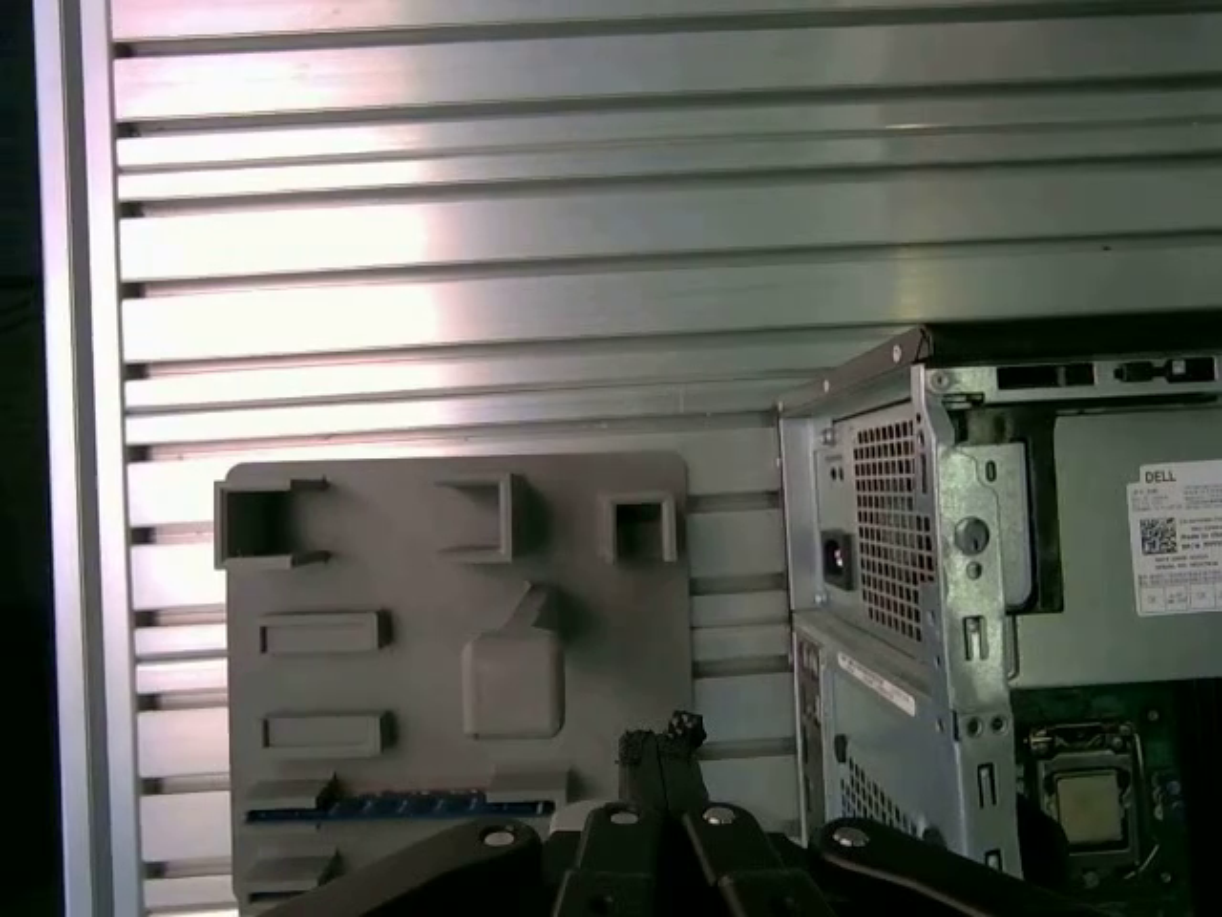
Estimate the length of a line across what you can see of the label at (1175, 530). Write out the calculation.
Real size ≈ 4.2 cm
Edge pixels: (1175, 465), (1175, 614)
Size in pixels = 614 - 465 = 149 px
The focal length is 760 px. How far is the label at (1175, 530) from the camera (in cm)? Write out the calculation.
Distance from the camera = focal length · real size / size in pixels = 760 · 4.2 / 149 = 21.4 cm
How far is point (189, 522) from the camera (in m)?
0.364
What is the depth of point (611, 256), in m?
0.371
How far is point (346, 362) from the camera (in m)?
0.368
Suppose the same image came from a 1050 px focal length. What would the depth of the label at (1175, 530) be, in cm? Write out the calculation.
Distance from the camera = focal length · real size / size in pixels = 1050 · 4.2 / 149 = 29.6 cm
